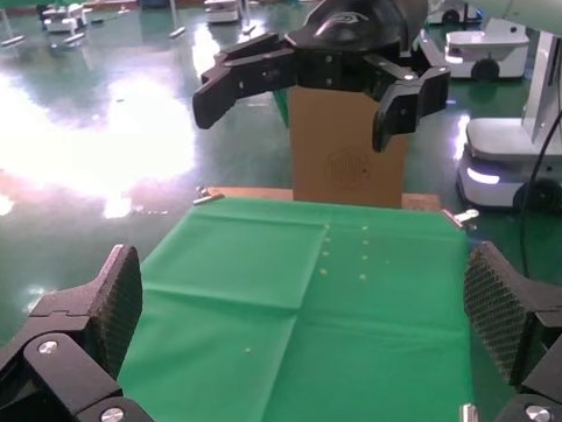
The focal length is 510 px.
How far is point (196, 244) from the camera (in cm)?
100.6
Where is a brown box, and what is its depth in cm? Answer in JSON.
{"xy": [342, 174], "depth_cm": 181.7}
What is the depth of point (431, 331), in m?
0.777
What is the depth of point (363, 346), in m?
0.759
